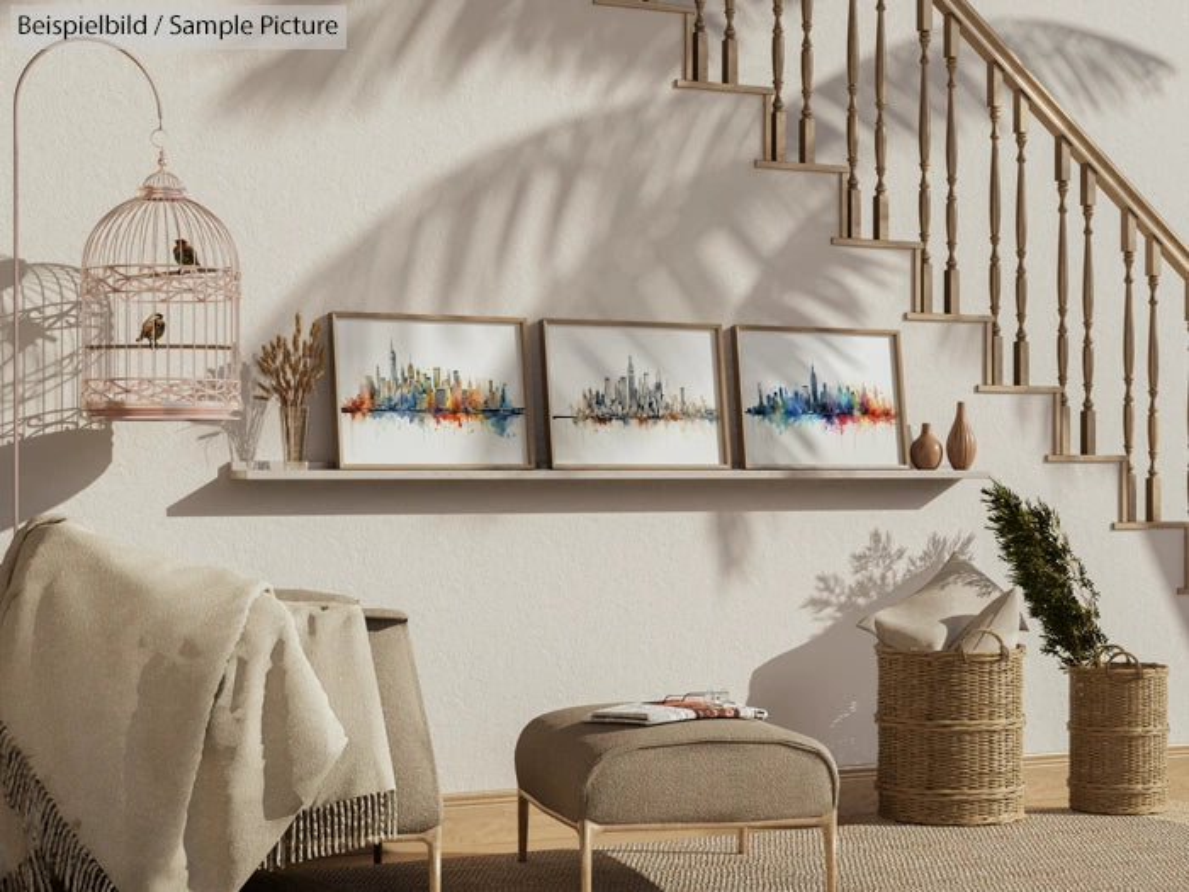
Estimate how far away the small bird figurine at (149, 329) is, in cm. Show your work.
Edge pixels: (160, 312), (148, 345)
Physical size ≈ 9.2 cm
Apparent size = √((160 - 148)² + (345 - 312)²) = 35 px
Focal length ≈ 1670 px
Distance = focal length × physical size / apparent size = 1670 × 9.2 / 35 = 439.0 cm
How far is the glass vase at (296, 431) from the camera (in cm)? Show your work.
Edge pixels: (294, 405), (294, 464)
Physical size ≈ 16.3 cm
Apparent size = 464 - 405 = 59 px
Distance = focal length × physical size / apparent size = 1670 × 16.3 / 59 = 461.4 cm
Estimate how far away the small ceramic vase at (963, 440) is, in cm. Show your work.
Edge pixels: (961, 401), (961, 471)
Physical size ≈ 22.0 cm
Apparent size = 471 - 401 = 70 px
Distance = focal length × physical size / apparent size = 1670 × 22.0 / 70 = 524.9 cm
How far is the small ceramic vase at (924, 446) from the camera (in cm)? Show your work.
Edge pixels: (926, 422), (926, 470)
Physical size ≈ 15.0 cm
Apparent size = 470 - 422 = 48 px
Distance = focal length × physical size / apparent size = 1670 × 15.0 / 48 = 521.9 cm
